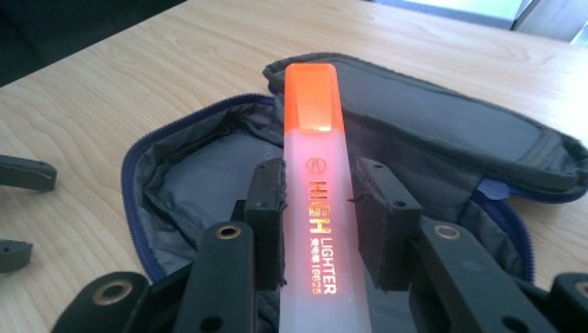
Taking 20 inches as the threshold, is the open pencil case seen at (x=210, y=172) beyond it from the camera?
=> No
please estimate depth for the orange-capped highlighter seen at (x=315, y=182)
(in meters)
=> ~0.097 meters
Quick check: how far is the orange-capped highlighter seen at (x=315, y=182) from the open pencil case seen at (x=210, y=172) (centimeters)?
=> ~13.5 centimeters
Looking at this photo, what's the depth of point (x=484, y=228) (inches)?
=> ~5.9 inches
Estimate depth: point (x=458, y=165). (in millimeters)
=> ~158 millimeters
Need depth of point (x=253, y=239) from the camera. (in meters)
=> ~0.068 meters
